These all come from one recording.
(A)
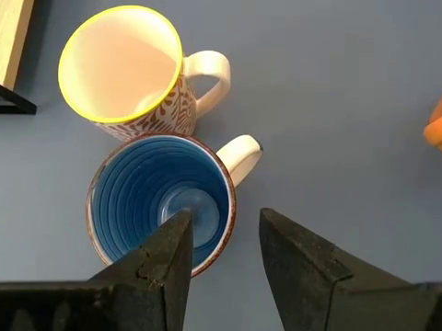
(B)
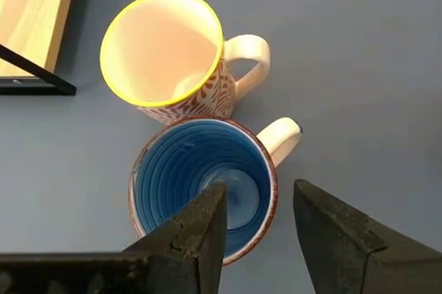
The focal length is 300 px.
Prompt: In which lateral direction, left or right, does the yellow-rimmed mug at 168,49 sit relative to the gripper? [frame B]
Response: left

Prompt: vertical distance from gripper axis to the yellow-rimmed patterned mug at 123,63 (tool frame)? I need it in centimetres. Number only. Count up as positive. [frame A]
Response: 5.3

